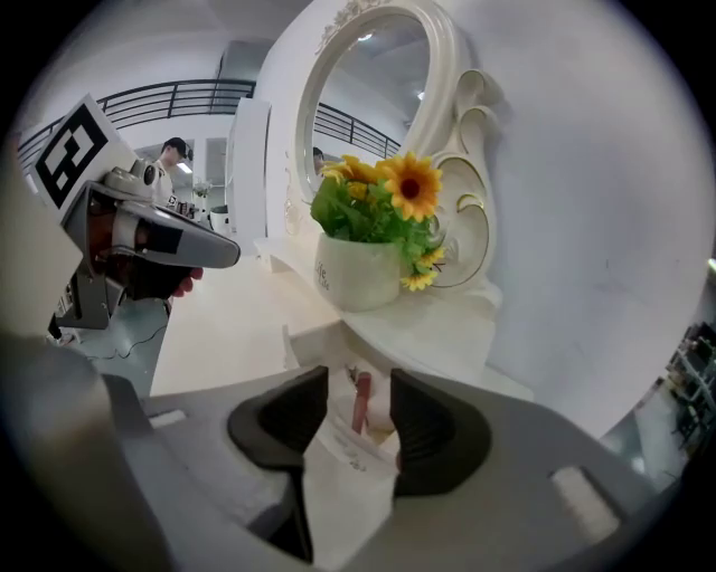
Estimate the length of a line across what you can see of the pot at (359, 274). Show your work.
Real size: about 7.6 cm
Opposite edges: (351, 312), (362, 242)
Size in the image = sqrt((362 - 351)^2 + (312 - 242)^2) = 71 px
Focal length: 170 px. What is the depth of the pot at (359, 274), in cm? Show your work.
Distance = focal length * real size / size in the image = 170 * 7.6 / 71 = 18.2 cm
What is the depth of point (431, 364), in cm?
12.8
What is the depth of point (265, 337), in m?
0.262
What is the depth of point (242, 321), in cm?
29.1
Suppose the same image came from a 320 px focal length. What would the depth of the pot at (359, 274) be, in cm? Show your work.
Distance = focal length * real size / size in the image = 320 * 7.6 / 71 = 34.3 cm
